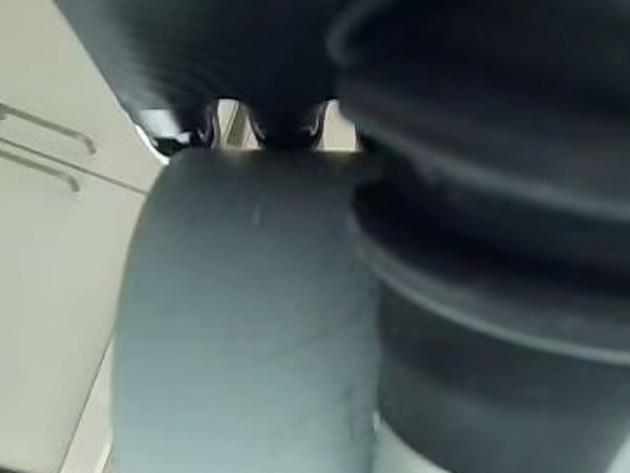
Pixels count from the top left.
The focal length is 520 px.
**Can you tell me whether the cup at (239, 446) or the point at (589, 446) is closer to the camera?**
the point at (589, 446)

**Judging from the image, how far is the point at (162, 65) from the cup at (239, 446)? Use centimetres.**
6.0 centimetres

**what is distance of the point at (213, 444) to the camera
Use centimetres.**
8.5 centimetres

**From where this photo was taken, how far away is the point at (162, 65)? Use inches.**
3.3 inches

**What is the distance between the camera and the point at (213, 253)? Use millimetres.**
93 millimetres

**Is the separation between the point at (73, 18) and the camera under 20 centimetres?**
yes

